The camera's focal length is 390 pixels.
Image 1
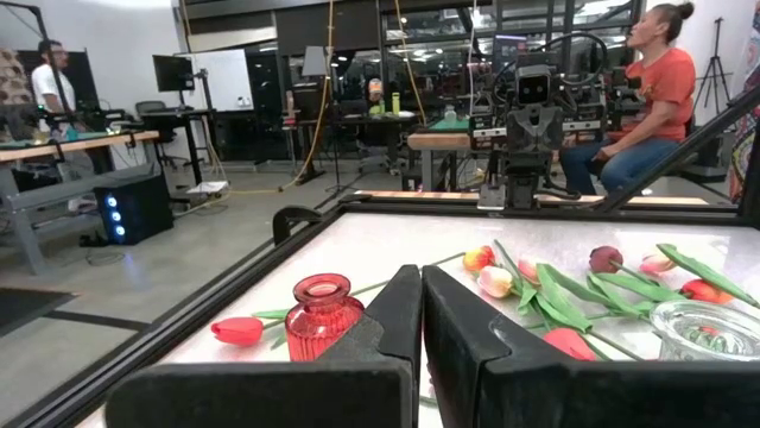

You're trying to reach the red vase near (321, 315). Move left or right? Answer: left
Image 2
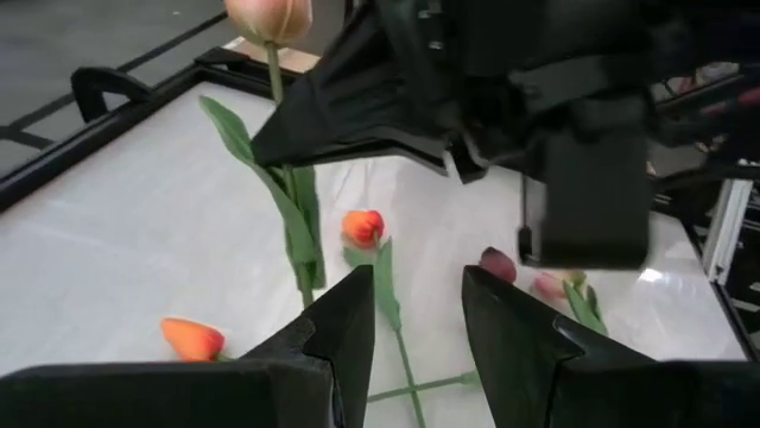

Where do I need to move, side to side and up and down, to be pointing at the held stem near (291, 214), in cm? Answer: 4.7 to the left / 0.4 up
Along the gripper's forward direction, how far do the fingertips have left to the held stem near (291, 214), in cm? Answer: 4.9
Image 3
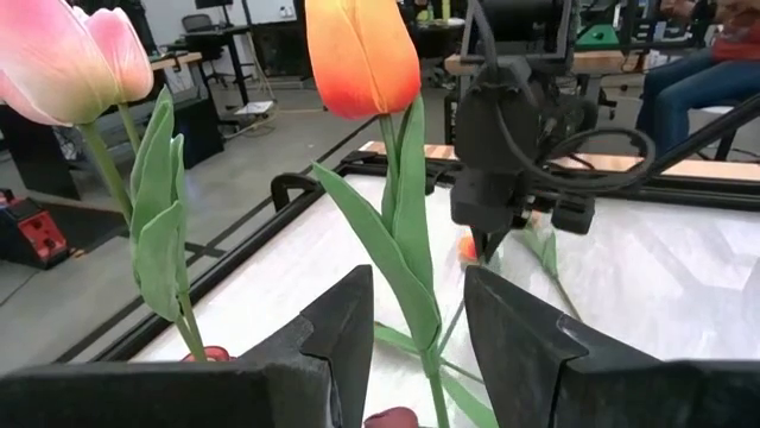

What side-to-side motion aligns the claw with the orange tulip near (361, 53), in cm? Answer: 1.7 to the left
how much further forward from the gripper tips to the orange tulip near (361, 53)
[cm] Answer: 3.3
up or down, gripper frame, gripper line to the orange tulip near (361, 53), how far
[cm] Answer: 6.2 up
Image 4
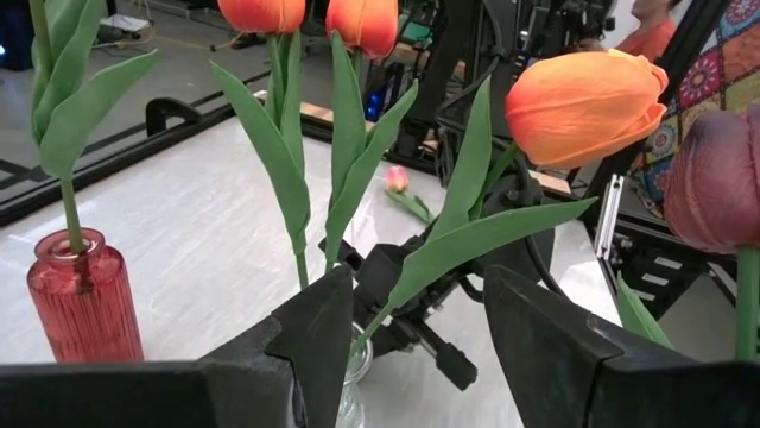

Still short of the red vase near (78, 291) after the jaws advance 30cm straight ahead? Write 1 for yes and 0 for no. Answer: 0
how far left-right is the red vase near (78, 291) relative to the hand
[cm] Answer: 20.5 to the left
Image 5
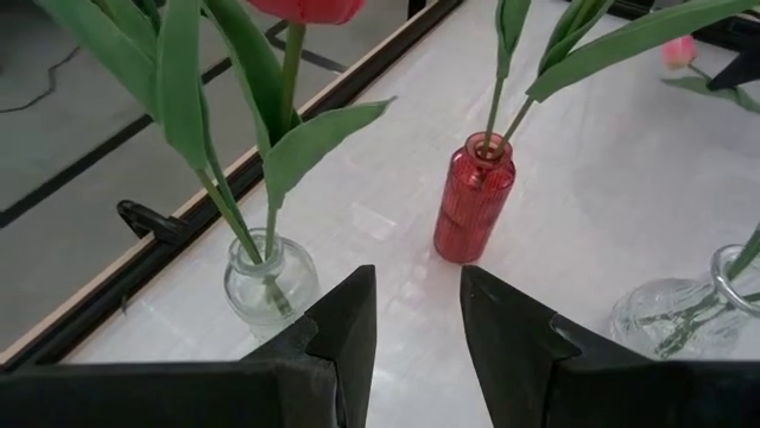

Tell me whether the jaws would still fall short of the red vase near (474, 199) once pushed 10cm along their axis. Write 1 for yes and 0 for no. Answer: 1
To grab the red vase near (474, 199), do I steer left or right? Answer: right
